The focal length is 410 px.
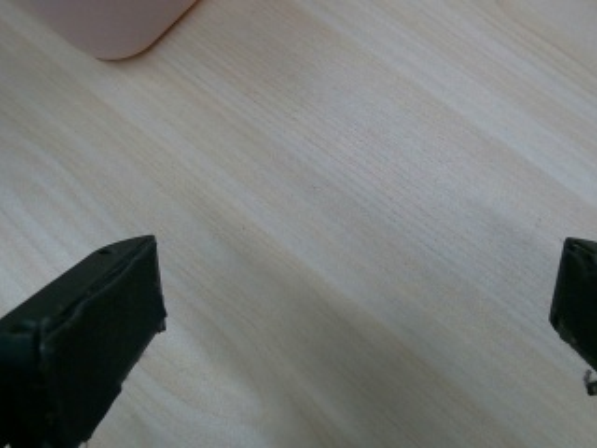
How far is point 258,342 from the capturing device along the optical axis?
0.441ft

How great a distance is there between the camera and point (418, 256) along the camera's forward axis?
13.8cm

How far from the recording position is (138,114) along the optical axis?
158 millimetres

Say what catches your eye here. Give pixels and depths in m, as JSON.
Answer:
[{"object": "box", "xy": [107, 23], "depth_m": 0.169}]

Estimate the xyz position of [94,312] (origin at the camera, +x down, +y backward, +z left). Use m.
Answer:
(0.015, -0.069, 0.034)

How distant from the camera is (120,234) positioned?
147 mm

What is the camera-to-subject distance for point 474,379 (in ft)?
0.416

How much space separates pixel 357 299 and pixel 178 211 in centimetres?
7.1

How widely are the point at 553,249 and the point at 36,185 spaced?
0.187 m

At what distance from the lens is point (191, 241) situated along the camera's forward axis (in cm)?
14.4

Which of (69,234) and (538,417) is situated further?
(69,234)

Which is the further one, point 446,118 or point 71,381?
point 446,118

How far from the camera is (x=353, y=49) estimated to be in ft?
0.522

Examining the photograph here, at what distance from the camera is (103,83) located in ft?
0.534

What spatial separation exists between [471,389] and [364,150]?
0.291 ft

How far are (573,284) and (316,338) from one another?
0.255ft

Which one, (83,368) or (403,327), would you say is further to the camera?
(403,327)

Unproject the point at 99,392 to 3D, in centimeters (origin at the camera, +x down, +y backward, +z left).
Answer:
(2.9, -7.1, 3.4)
